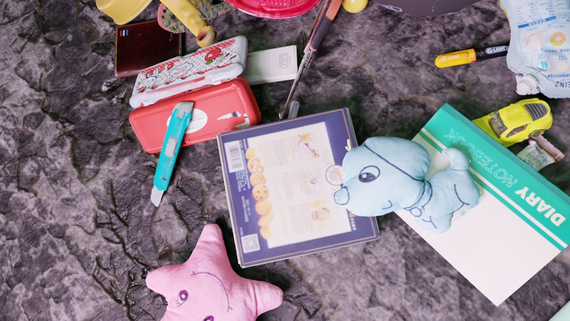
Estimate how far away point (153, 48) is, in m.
0.670
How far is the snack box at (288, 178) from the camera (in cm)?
54.5
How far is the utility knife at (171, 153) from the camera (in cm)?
59.9
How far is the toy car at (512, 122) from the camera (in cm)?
50.6
